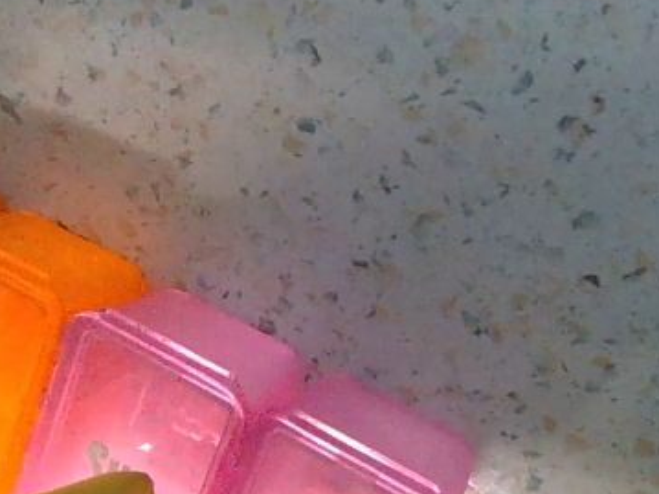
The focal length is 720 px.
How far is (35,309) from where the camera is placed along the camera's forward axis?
10.2cm

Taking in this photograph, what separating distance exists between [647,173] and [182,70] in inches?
2.76

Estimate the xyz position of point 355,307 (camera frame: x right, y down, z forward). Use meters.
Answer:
(0.004, 0.009, 0.108)

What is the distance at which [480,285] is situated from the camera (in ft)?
0.332

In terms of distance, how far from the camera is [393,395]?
108 millimetres

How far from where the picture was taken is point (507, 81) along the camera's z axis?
0.096 m

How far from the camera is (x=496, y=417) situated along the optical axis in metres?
0.103

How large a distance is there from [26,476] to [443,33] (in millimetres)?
85

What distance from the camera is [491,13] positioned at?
0.314 ft

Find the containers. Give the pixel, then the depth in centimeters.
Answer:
(149, 436), 9.7 centimeters

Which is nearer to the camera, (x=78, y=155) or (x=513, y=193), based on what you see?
(x=513, y=193)

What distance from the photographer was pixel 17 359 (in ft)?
0.337

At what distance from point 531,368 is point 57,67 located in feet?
0.289

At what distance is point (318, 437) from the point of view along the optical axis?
9.0 cm

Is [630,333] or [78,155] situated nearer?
[630,333]

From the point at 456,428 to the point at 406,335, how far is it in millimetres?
16

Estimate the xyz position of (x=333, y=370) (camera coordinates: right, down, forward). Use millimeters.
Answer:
(1, 19, 111)
